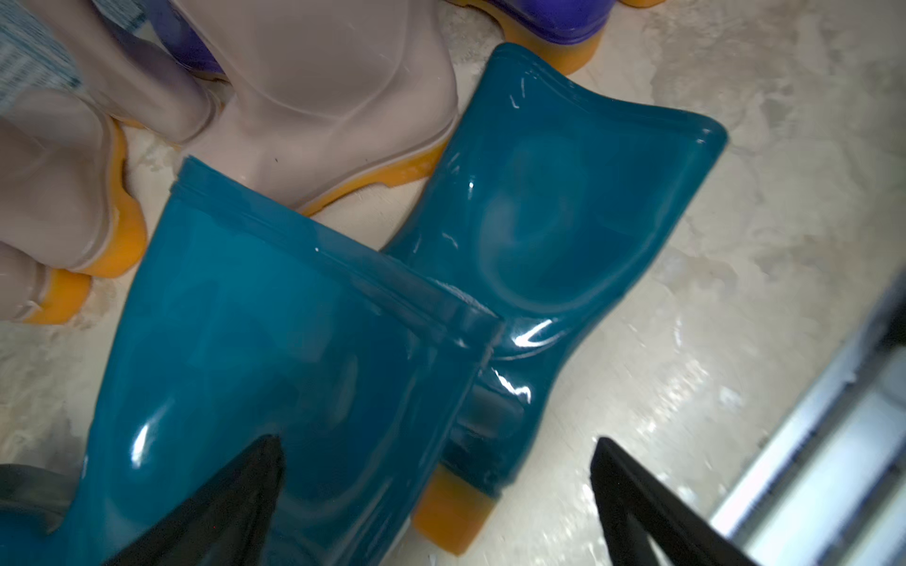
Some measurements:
If a wipe transition reveals the image starting from the left edge, is the gripper revealed before or after the paper-stuffed beige boot @ (338, 116)?
(A) after (B) before
Answer: (A)
If the paper-stuffed beige boot @ (338, 116) and the orange-yellow sole @ (567, 57) swapped places, which way would the paper-stuffed beige boot @ (338, 116) have to move across the image, right or left?
(A) left (B) right
Answer: (B)
